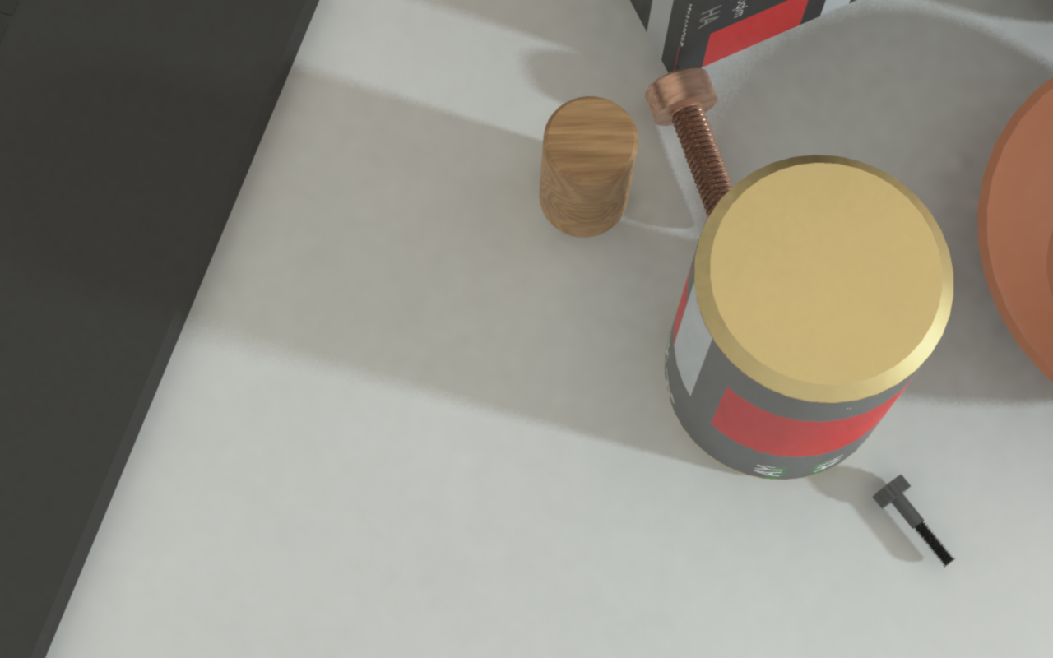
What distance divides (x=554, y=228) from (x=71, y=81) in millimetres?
171

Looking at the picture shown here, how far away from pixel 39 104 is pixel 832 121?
0.884 feet

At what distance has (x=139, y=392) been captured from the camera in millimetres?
689

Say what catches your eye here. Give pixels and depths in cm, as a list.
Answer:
- cylinder (587, 165): 67.0 cm

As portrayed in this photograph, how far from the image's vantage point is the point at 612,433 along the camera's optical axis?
701mm

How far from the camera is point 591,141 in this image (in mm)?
672

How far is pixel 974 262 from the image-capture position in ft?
2.362

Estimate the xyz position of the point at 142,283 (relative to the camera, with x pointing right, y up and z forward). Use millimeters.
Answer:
(-126, 15, 699)

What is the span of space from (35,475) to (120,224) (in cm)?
8.8

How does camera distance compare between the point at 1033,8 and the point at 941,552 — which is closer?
the point at 941,552

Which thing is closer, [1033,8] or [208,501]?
[208,501]

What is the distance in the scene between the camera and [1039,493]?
0.698m

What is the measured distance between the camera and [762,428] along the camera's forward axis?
2.087ft

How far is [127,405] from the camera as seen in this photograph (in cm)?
68.7

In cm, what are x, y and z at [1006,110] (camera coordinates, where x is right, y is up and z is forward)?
(16.6, 7.5, 73.6)

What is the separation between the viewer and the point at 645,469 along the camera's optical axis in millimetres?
697

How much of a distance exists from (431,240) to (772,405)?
15.8 centimetres
